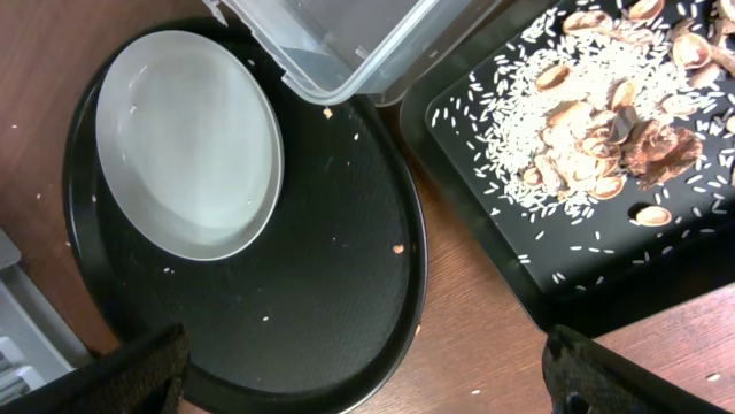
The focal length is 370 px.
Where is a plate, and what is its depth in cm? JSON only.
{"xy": [190, 136], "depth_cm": 32.0}
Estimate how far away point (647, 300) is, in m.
0.222
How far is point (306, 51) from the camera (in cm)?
22.9
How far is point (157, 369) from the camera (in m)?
0.081
